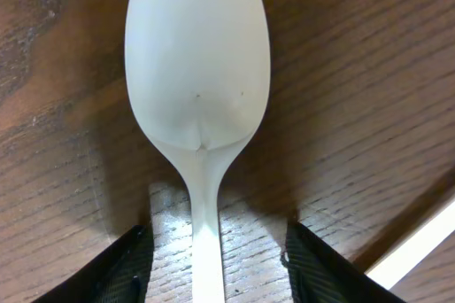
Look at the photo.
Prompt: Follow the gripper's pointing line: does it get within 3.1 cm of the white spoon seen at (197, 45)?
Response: No

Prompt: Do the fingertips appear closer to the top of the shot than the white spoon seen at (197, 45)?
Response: No

